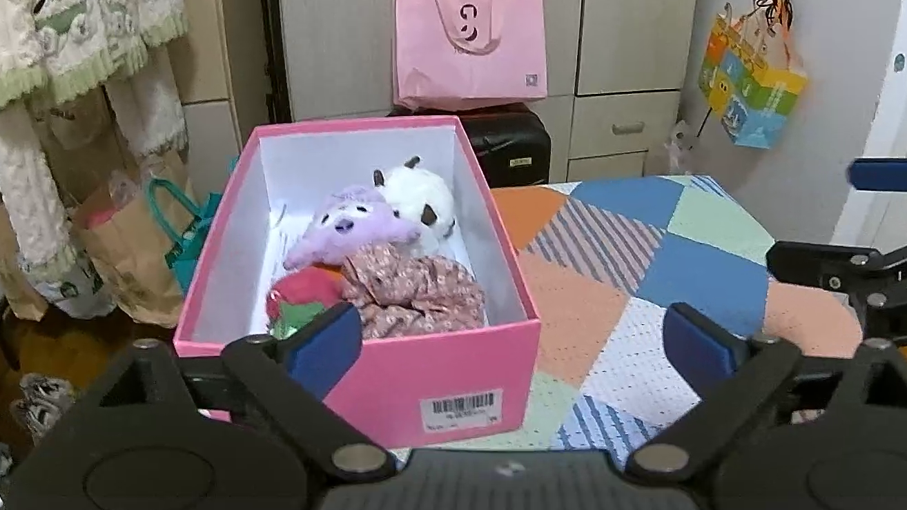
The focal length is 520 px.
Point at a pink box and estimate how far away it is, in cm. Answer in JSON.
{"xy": [292, 165], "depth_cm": 47.4}
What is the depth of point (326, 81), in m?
1.07
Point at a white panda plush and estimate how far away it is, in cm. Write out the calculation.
Pixel: (418, 194)
Edges: (399, 165), (443, 242)
Span in the image = sqrt((443 - 399)^2 + (242 - 165)^2) = 89 px
Actual span ≈ 8.0 cm
Distance = focal length * actual span / span in the image = 520 * 8.0 / 89 = 46.7 cm
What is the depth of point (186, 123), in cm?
111.2
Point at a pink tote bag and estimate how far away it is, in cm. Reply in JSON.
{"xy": [468, 41], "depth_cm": 101.2}
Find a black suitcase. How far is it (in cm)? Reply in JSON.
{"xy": [510, 141], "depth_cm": 103.4}
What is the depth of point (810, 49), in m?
0.89
